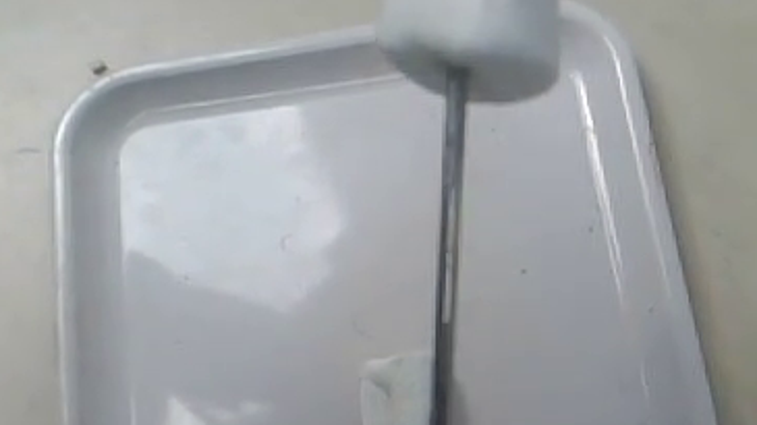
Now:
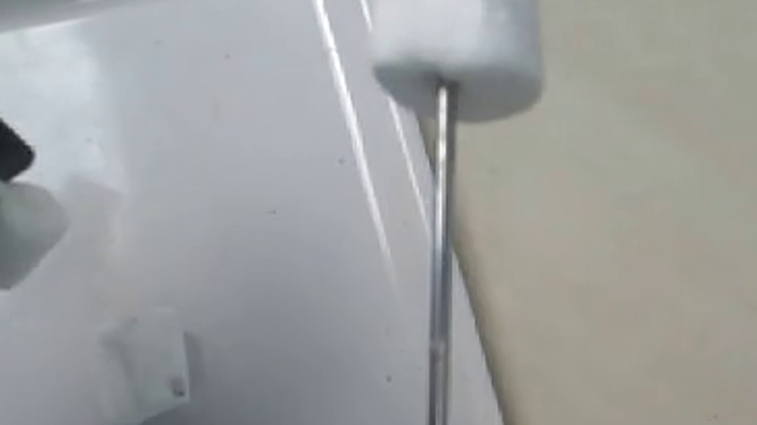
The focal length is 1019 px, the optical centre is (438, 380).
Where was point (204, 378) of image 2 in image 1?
[453, 417]
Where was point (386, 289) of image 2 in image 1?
[625, 349]
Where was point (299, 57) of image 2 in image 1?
[559, 134]
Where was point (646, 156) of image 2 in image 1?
out of view
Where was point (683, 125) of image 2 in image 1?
out of view
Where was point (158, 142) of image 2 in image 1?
[428, 204]
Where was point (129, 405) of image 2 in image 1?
out of view
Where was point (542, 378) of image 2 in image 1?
out of view
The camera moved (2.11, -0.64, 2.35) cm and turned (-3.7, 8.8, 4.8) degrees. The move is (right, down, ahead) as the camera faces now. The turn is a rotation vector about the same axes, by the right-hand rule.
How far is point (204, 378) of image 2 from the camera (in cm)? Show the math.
In image 1: (453, 417)
Lens distortion: small
Without the rotation = (453, 417) rotated by (3.7, -8.8, -4.8) degrees = (296, 356)
Shift in x = 296 − 204 = 92 px
Pixels from centre = 296 − 438 = -142 px
Depth = (focal length × move right − pixels from centre × move ahead) / shift = (1019 × 2.11 − (-142) × 2.35) / 92 = (2150.09 − (-333.7)) / 92 = 2483.79 / 92 = 27.0 cm
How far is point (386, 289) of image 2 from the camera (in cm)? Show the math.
In image 1: (625, 349)
Lens distortion: small
Without the rotation = (625, 349) rotated by (3.7, -8.8, -4.8) degrees = (461, 275)
Shift in x = 461 − 386 = 75 px
Pixels from centre = 461 − 438 = 23 px
Depth = (focal length × move right − pixels from centre × move ahead) / shift = (1019 × 2.11 − 23 × 2.35) / 75 = (2150.09 − 54.05) / 75 = 2096.04 / 75 = 27.9 cm
